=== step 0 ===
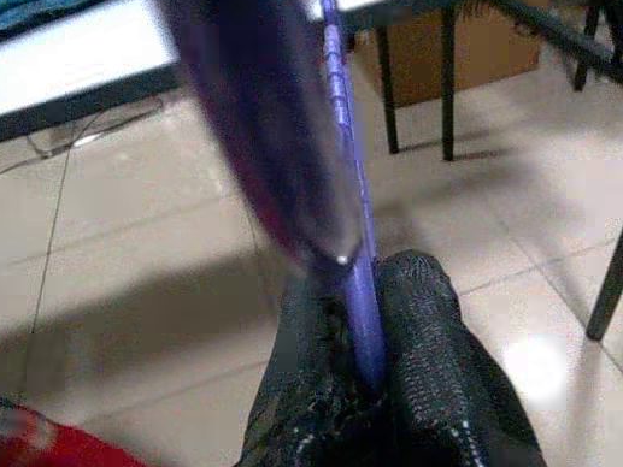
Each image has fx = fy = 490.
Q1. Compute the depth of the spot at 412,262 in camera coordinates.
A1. Around 81 millimetres

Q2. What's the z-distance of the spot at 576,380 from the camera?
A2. Around 826 millimetres

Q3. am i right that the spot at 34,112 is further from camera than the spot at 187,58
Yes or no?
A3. Yes

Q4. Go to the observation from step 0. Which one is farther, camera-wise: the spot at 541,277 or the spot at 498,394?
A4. The spot at 541,277

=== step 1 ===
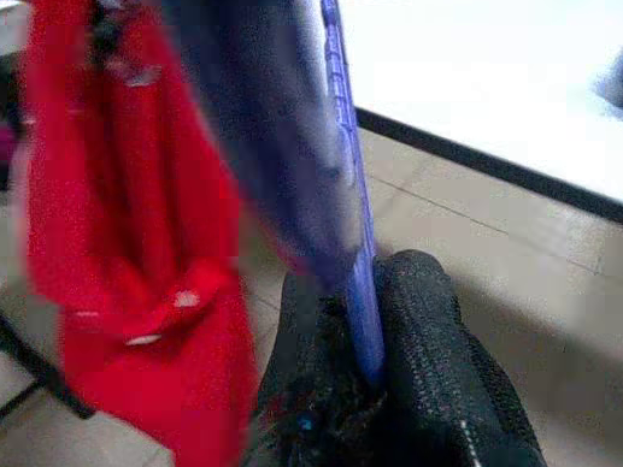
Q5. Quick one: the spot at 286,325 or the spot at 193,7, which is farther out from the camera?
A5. The spot at 286,325

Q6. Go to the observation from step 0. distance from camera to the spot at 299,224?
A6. Around 66 millimetres

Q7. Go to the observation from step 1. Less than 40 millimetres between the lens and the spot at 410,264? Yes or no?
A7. No

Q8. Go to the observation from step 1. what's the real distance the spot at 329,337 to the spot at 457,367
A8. Around 17 millimetres

